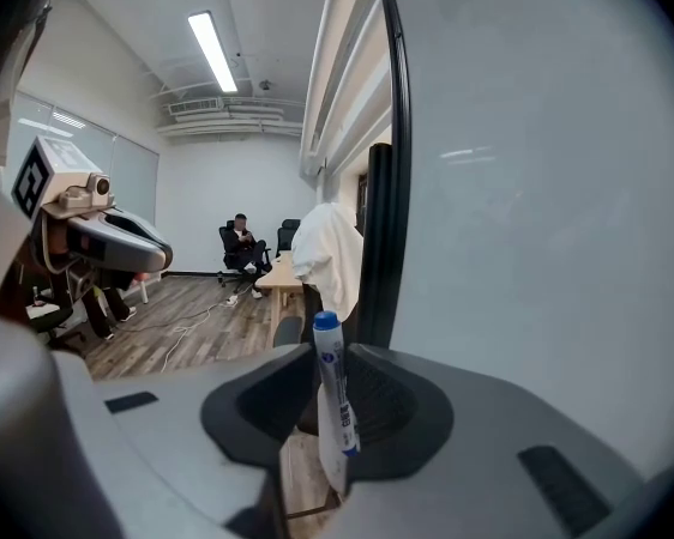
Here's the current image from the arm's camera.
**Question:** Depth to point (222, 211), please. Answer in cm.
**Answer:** Roughly 279.5 cm.

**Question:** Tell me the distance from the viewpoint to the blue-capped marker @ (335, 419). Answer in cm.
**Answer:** About 11.5 cm.

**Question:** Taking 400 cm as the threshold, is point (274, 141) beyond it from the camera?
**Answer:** No

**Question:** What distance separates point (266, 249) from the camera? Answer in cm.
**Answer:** 287.9 cm, roughly.

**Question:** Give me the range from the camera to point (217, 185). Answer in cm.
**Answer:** 266.4 cm.

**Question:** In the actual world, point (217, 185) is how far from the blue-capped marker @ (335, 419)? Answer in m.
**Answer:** approx 3.686 m

